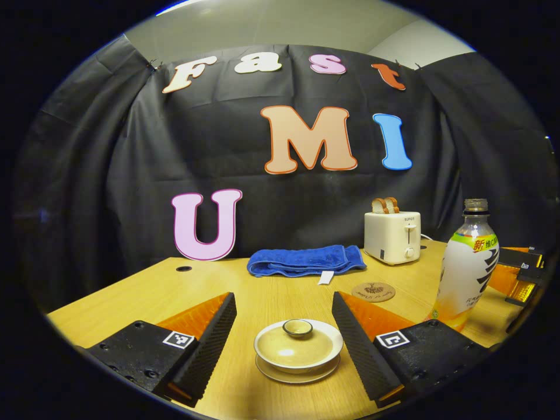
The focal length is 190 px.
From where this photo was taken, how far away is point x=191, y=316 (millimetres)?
94 millimetres.
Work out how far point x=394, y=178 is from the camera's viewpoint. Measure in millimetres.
628 millimetres.
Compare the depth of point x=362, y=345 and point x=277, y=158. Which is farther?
Point x=277, y=158.
